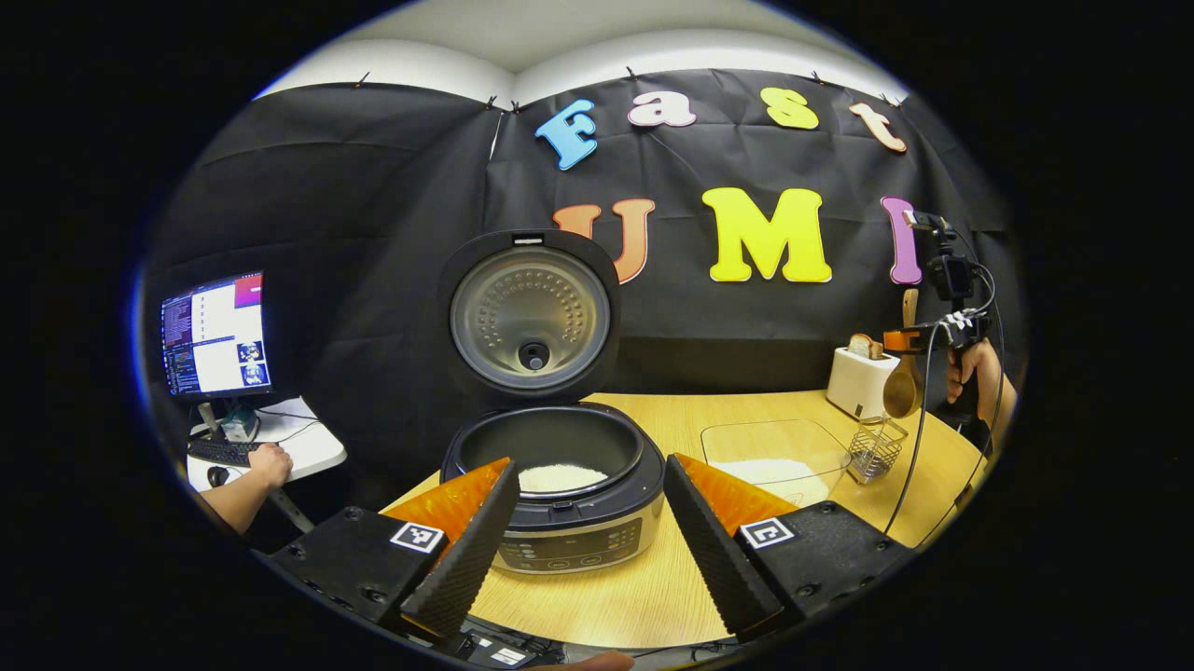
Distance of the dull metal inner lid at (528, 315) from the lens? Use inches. about 13.8 in
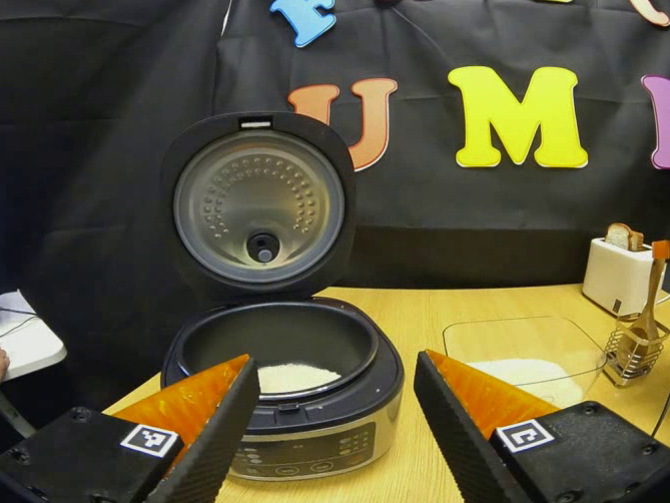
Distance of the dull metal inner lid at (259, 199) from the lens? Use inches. about 13.7 in
